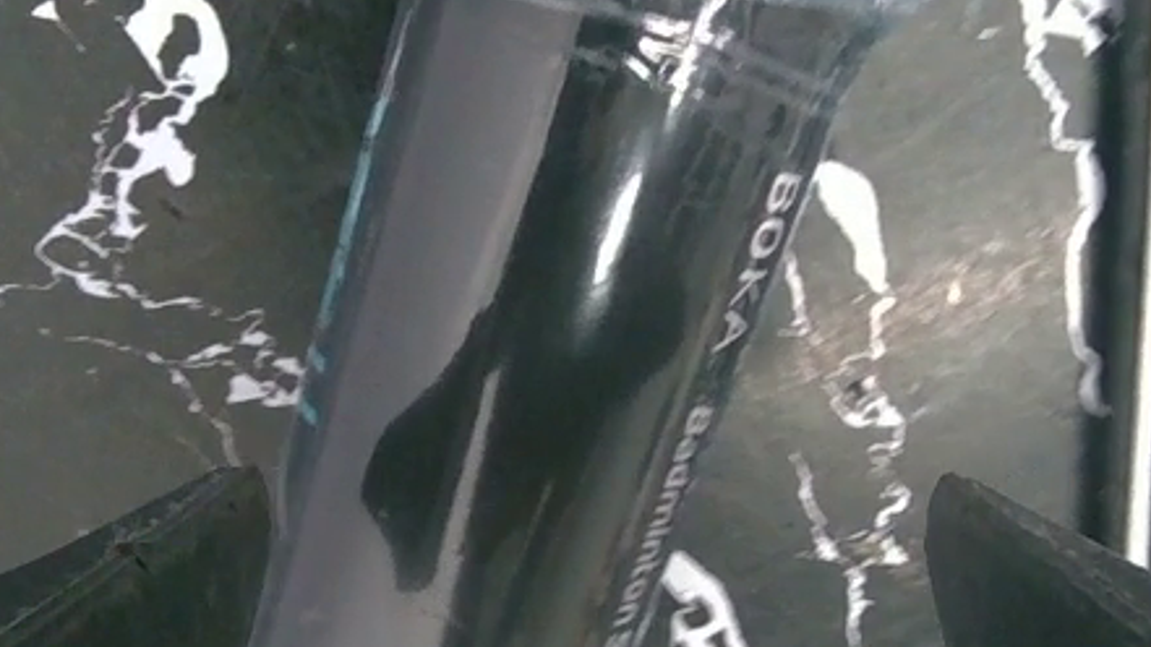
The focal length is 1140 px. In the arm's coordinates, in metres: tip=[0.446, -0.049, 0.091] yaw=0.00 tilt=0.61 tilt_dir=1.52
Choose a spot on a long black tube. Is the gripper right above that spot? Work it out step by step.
Long black tube: at (612, 92)
Spot straight below the gripper: (593, 486)
Gap right in the picture: about 0.002 m
Gap up in the picture: about 0.052 m
Picture right, in the arm's axes = (cos(yaw), sin(yaw)) = (cos(0.00), sin(0.00)) = (1.000, 0.000)
Picture up, in the arm's axes = (-sin(yaw), cos(yaw)) = (0.000, 1.000)
Move = gap right * picture right + gap up * picture up = 0.002 * (1.000, 0.000) + 0.052 * (0.000, 1.000) = (0.002, 0.052) m
New position = tip + move = (0.446, -0.049) + (0.002, 0.052) = (0.448, 0.003) m
Length of the move = sqrt(0.002^2 + 0.052^2) = 0.052 m
Lined up (within 0.02 m)? 0.052 >= 0.02, so no
